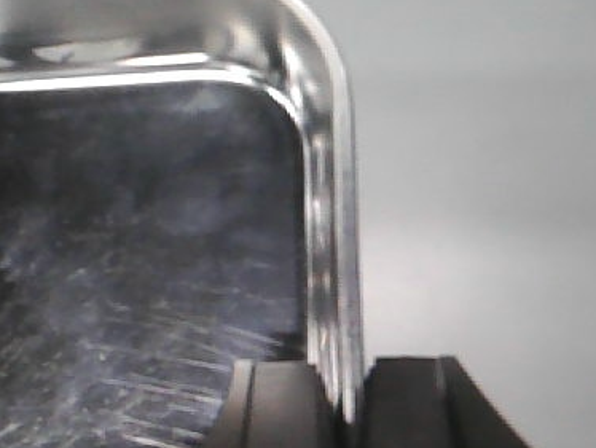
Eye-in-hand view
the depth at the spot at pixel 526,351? Approximately 1.20 meters
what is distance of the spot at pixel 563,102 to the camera Approximately 1.36 meters
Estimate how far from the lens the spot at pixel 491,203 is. Approximately 1.29 meters
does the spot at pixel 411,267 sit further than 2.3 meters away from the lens Nope
